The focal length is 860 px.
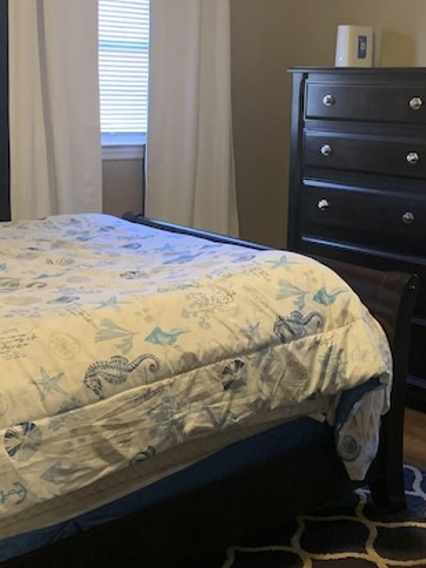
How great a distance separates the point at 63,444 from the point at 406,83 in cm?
225

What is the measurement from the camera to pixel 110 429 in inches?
77.4

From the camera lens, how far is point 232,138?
177 inches

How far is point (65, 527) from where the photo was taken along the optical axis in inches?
79.5

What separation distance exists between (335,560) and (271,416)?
1.68 ft

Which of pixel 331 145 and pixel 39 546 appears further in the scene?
pixel 331 145

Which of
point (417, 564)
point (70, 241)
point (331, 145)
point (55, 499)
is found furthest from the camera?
point (331, 145)

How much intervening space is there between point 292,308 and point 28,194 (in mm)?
1749

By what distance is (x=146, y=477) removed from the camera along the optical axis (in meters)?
2.15

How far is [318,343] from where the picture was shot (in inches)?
94.0

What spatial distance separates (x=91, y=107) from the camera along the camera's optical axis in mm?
3849

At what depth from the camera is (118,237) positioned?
3052 millimetres

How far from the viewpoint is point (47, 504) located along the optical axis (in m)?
1.93

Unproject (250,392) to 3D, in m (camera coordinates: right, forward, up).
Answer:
(0.10, 2.23, -0.28)

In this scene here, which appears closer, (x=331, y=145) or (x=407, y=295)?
(x=407, y=295)

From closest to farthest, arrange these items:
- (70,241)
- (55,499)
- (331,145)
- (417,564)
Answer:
(55,499) < (417,564) < (70,241) < (331,145)

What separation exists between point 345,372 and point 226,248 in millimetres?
653

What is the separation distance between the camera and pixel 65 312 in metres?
2.07

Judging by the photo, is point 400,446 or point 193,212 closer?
point 400,446

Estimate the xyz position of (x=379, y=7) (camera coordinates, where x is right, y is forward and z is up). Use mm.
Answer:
(818, 4148, 1353)

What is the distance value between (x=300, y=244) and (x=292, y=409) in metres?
1.68

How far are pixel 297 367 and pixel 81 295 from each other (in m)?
0.61

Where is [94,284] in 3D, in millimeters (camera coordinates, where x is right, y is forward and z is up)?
(-331, 2415, 0)
